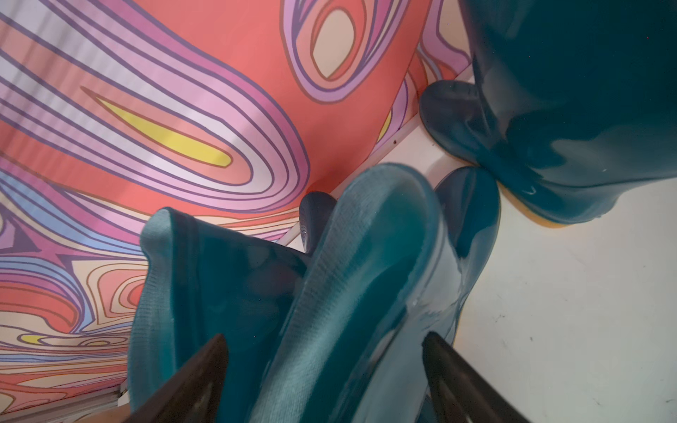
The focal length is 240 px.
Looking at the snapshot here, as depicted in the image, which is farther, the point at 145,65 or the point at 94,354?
the point at 94,354

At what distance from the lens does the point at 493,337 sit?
270 millimetres

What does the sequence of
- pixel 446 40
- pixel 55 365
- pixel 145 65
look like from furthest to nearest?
pixel 55 365 → pixel 446 40 → pixel 145 65

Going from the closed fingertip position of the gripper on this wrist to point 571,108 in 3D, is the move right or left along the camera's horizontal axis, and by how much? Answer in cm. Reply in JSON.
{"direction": "right", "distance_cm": 13.9}

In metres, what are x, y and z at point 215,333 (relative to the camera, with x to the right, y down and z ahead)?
(-0.068, 0.069, 0.144)

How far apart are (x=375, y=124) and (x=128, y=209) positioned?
0.374 metres

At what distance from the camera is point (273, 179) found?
38.5 cm

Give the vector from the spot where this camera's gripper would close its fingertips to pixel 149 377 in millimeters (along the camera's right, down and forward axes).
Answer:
(-100, 37, 38)

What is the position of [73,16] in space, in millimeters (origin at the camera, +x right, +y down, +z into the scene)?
(-192, -138, 180)

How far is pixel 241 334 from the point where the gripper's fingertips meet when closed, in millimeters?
84

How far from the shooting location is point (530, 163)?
207 mm

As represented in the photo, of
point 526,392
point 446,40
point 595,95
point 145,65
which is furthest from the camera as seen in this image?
point 446,40

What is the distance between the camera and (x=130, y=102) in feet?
0.767

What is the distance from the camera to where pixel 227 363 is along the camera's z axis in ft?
0.263

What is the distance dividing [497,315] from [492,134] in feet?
0.622

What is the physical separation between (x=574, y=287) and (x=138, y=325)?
390 mm

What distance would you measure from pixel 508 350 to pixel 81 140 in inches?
19.45

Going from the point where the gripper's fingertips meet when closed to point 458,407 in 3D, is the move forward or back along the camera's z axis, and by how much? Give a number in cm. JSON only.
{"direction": "back", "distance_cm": 2.2}

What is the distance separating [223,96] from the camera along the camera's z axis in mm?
266

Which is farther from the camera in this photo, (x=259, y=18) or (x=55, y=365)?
(x=55, y=365)

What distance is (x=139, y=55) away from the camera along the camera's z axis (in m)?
0.212

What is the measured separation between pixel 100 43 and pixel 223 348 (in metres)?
0.258

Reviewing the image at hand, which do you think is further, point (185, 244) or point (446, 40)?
point (446, 40)

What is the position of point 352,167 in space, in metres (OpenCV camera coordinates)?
(0.048, -0.076, 0.437)

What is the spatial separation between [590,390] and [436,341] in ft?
0.907

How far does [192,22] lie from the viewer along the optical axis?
21.2 cm

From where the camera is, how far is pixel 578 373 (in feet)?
0.758
